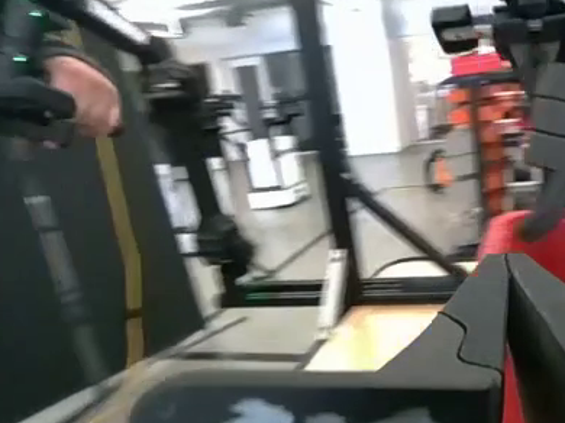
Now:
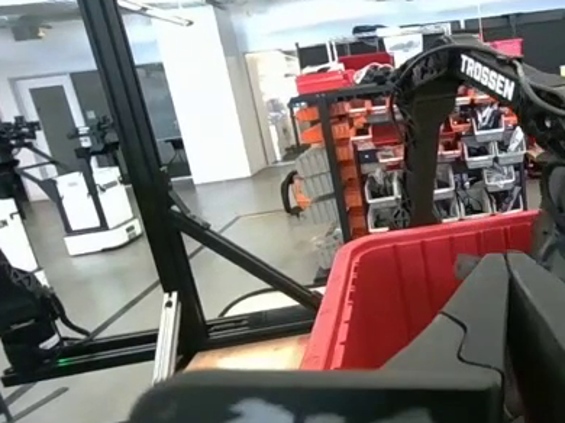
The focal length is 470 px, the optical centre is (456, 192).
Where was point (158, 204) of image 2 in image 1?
[333, 171]
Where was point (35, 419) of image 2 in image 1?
[226, 337]
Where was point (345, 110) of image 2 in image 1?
[493, 93]
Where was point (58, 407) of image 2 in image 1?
[242, 332]
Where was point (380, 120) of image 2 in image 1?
[527, 105]
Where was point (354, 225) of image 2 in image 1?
[493, 206]
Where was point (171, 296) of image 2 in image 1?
[336, 253]
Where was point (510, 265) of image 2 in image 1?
on the gripper
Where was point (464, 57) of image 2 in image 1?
moved
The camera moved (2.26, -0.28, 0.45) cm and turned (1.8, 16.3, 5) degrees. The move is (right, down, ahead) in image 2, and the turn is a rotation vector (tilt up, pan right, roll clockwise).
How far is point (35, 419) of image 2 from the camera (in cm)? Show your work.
In image 1: (226, 337)
Lens distortion: small
Corrected for the turn = (226, 337) rotated by (-1.8, -16.3, -5) degrees = (42, 417)
Shift in x = 42 - 35 = 7 px, too small to triangulate
Estimated depth ≈ 211.3 cm
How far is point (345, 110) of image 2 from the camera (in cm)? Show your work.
In image 1: (493, 93)
Lens distortion: small
Corrected for the turn = (493, 93) rotated by (-1.8, -16.3, -5) degrees = (350, 110)
Shift in x = 350 - 345 = 5 px, too small to triangulate
Estimated depth ≈ 248.0 cm
